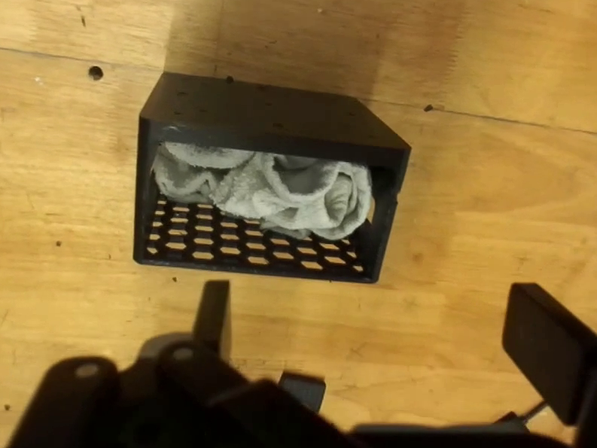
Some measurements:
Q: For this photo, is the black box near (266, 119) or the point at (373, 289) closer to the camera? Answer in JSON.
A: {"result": "black box near (266, 119)"}
